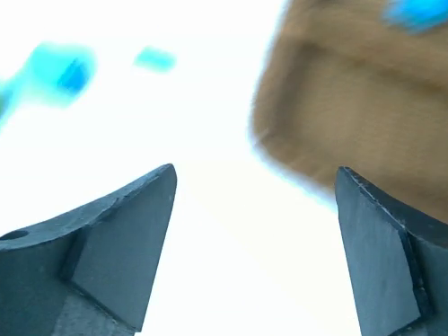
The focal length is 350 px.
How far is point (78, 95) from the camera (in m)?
0.329
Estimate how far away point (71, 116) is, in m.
0.331
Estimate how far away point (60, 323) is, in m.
0.072
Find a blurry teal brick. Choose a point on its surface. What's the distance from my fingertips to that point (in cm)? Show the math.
Where the fingertips would meet: at (254, 174), depth ≈ 14.9 cm
Blurry teal brick: at (156, 59), depth ≈ 31.4 cm
Forward = object depth - fingertip depth = 31.4 - 14.9 = 16.5 cm
Right of the fingertips ≈ -9.3 cm
Down from the fingertips ≈ -8.2 cm
Total distance = sqrt(forward^2 + right^2 + down^2) = sqrt(16.5^2 + (-9.3)^2 + (-8.2)^2) = 20.6 cm
